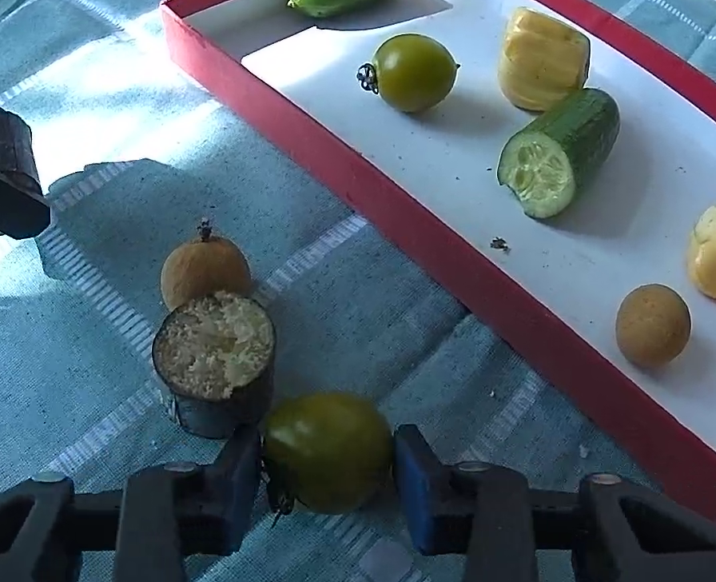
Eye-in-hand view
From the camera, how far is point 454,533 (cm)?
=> 9.4
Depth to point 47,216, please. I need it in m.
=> 0.186
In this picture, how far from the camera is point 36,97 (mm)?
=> 252
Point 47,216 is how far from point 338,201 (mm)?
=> 108
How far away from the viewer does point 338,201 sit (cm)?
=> 22.8
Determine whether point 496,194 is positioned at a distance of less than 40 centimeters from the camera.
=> Yep.
